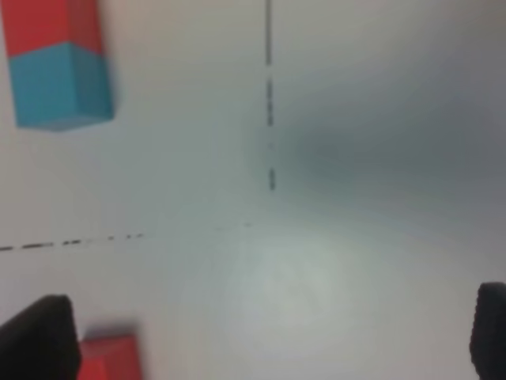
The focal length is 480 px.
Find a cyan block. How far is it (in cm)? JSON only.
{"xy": [60, 81], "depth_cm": 28.9}
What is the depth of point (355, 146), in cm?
29.5
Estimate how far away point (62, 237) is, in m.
0.34
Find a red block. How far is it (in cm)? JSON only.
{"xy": [109, 359], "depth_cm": 30.5}
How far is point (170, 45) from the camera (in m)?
0.32
